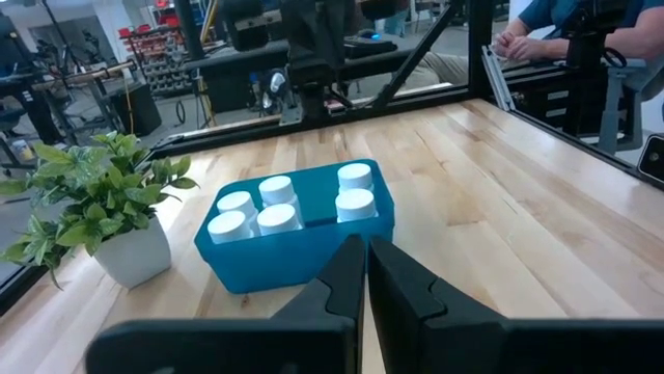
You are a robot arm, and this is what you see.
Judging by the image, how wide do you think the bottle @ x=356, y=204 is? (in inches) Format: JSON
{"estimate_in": 1.4}
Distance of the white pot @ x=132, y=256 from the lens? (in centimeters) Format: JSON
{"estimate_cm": 35.2}
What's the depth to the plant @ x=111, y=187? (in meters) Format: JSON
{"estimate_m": 0.308}
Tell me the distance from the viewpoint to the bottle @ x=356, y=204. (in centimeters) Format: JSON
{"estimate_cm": 30.4}
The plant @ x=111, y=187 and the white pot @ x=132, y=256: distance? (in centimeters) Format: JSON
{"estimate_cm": 8.5}
